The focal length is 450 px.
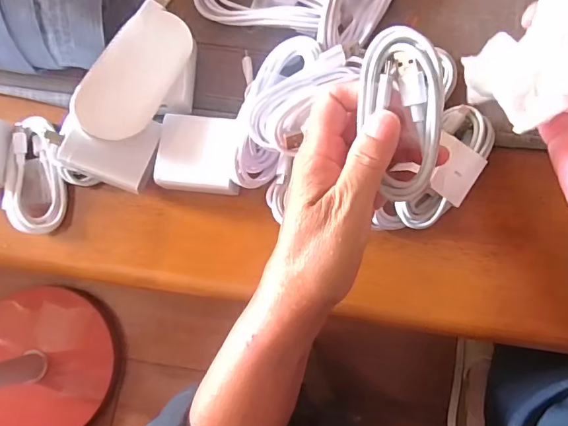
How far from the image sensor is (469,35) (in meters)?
0.355

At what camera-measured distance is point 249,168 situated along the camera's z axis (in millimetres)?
324

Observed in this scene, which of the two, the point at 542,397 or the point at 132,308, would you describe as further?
the point at 132,308

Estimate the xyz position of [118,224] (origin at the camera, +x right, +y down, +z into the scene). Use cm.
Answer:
(-12.5, 1.0, 36.8)

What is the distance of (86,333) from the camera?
1.053 m

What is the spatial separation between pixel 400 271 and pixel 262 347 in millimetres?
142

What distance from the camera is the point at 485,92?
22.2cm

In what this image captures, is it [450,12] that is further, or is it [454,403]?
[454,403]

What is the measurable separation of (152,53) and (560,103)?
267 mm

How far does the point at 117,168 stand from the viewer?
0.333 m

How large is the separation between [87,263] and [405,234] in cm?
24.7

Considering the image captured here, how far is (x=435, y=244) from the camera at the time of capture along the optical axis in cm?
33.2

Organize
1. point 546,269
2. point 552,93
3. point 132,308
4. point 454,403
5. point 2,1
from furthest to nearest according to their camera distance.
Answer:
point 132,308
point 454,403
point 2,1
point 546,269
point 552,93

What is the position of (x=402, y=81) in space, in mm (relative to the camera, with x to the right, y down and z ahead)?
(64, -69, 230)

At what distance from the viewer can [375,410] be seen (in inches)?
30.65

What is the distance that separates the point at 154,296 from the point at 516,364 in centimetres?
63.9

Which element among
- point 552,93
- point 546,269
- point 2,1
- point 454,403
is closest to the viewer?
point 552,93

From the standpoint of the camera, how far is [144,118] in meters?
0.332

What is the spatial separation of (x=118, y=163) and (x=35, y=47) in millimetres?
117

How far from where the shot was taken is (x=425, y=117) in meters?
0.231

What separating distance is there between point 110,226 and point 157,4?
172 millimetres

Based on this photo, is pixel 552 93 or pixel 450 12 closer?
pixel 552 93

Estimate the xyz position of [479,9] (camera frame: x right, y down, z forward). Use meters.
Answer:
(0.166, -0.171, 0.358)
